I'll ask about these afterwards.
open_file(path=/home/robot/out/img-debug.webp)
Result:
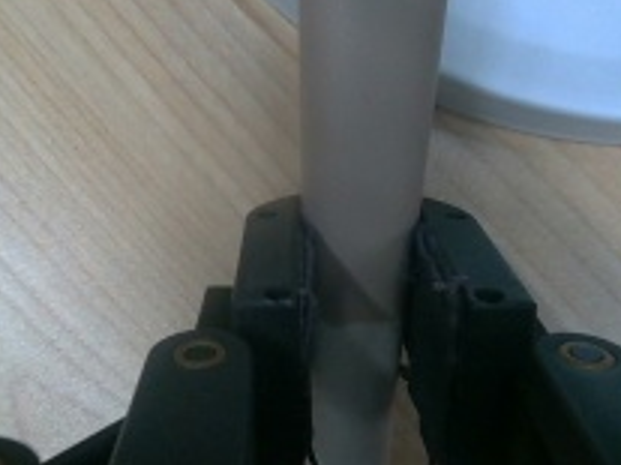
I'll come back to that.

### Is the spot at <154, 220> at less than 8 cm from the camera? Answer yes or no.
No.

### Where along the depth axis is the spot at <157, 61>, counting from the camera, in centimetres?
Approx. 12.9 cm.

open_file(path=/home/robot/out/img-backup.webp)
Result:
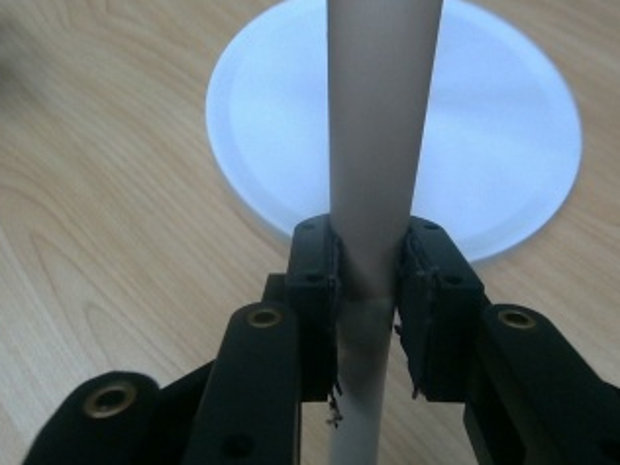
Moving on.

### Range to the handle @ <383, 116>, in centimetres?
Approx. 7.2 cm.

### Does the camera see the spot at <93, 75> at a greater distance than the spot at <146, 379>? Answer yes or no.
Yes.

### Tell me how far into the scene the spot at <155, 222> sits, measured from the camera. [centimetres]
Approx. 21.6 cm.

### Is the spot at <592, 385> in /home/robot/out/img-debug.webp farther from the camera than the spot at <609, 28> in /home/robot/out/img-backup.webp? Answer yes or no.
No.

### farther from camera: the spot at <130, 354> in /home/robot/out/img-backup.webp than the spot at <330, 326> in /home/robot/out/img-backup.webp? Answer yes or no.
Yes.

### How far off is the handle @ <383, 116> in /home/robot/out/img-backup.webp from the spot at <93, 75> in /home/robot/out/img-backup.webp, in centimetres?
Approx. 25.2 cm.

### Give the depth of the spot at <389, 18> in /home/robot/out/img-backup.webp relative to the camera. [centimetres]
Approx. 6.3 cm.

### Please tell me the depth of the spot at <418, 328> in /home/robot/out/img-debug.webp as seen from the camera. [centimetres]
Approx. 8.9 cm.

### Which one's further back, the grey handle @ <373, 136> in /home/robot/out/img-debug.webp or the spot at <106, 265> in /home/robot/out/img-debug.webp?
The spot at <106, 265> in /home/robot/out/img-debug.webp.

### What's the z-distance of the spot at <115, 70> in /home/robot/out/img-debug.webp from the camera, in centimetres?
Approx. 12.8 cm.

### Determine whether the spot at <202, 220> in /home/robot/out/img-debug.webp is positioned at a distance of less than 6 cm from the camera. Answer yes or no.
No.

